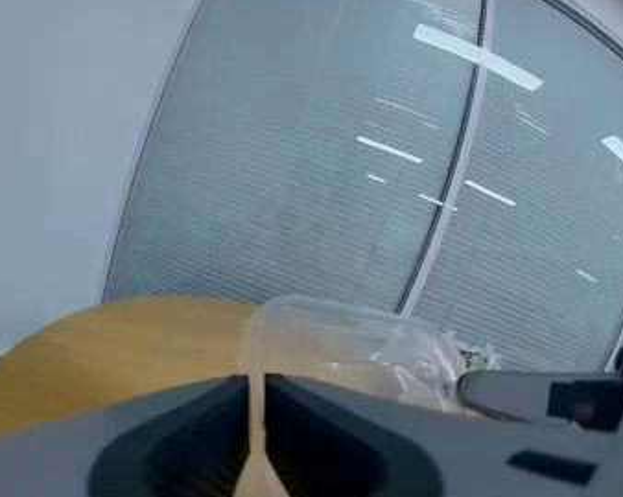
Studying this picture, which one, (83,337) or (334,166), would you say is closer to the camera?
(83,337)

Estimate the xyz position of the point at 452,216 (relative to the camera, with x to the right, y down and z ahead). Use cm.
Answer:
(45.0, -10.0, 86.8)

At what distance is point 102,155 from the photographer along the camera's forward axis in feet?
2.34

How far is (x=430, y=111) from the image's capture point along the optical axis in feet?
2.77

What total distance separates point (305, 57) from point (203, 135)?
42.4cm

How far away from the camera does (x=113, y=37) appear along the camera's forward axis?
1.965 ft

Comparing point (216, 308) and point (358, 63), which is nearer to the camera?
point (216, 308)

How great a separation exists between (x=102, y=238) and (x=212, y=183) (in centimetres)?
45.3

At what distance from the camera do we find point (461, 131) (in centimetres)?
85.0

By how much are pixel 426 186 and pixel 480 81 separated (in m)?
0.43

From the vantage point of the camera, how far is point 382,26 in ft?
2.65

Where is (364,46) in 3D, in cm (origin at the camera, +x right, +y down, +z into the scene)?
(19.9, -66.3, 81.5)

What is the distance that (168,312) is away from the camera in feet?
1.73

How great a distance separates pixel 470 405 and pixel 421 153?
33.12 inches

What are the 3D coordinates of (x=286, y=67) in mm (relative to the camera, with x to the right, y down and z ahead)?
(-61, -594, 813)

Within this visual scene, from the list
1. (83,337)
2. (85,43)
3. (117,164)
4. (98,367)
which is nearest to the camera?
(98,367)

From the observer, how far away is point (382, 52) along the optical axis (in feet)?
2.69

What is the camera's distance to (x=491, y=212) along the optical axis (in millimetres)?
873

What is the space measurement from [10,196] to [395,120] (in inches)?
46.89

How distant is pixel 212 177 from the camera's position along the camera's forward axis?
2.751 ft

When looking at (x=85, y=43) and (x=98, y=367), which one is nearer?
(x=98, y=367)

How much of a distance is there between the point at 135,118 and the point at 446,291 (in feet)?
3.90

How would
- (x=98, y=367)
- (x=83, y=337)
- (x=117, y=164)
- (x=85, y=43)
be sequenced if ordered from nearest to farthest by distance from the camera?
(x=98, y=367)
(x=83, y=337)
(x=85, y=43)
(x=117, y=164)
